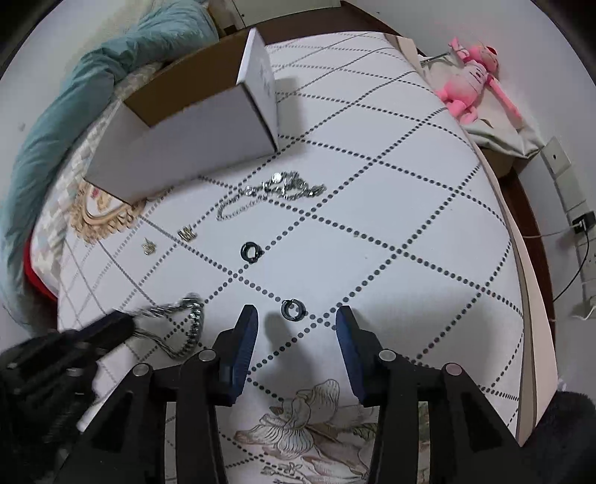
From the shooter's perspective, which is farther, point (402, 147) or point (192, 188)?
point (192, 188)

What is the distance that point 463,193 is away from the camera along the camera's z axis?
12.5 centimetres

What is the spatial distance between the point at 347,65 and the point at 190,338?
0.299 m

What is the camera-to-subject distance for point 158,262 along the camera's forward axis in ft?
0.560

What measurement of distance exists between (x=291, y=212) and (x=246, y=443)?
0.552 ft

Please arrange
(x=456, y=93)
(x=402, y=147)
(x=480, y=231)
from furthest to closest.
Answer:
(x=456, y=93), (x=402, y=147), (x=480, y=231)

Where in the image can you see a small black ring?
(293, 309)

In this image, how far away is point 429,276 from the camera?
121mm

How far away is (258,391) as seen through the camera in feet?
0.417

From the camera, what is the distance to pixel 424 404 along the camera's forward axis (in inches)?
3.94

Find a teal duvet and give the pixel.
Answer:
(74,108)

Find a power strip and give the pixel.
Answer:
(581, 223)

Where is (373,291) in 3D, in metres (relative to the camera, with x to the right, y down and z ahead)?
(0.045, 0.023, 0.127)

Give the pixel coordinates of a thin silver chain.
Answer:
[271,190]

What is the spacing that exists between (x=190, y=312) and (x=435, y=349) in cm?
16.5

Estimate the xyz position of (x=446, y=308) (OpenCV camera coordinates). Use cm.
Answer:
(9.0, 3.3, 11.3)

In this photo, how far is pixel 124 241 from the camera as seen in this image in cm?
19.1

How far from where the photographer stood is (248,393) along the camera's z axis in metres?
0.128

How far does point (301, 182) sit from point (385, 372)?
0.422 feet

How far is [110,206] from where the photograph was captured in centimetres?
21.7

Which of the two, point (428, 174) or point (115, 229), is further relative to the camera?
point (115, 229)

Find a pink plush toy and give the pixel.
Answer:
(469, 88)
